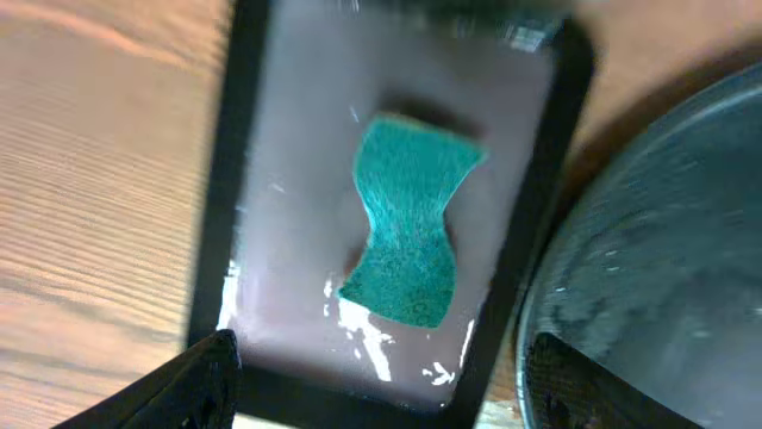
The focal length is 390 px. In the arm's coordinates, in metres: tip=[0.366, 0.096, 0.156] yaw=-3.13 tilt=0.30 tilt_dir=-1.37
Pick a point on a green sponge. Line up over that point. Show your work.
Green sponge: pixel (417, 161)
Going straight down, the gripper lands at: (395, 234)
Error right in the picture ≈ 0.011 m
Error up in the picture ≈ 0.043 m
Picture right, in the arm's axes = (cos(yaw), sin(yaw)) = (cos(-3.13), sin(-3.13)) = (-1.000, -0.012)
Picture up, in the arm's axes = (-sin(yaw), cos(yaw)) = (0.012, -1.000)
Move = error right · picture right + error up · picture up = 0.011 · (-1.000, -0.012) + 0.043 · (0.012, -1.000) = (-0.010, -0.043) m
Goal = tip + move = (0.366, 0.096) + (-0.010, -0.043) = (0.356, 0.053) m
Distance to move = √((-0.010)² + (-0.043)²) = 0.044 m
Lined up to begin with (within 0.02 m)? 0.044 ≥ 0.02, so no
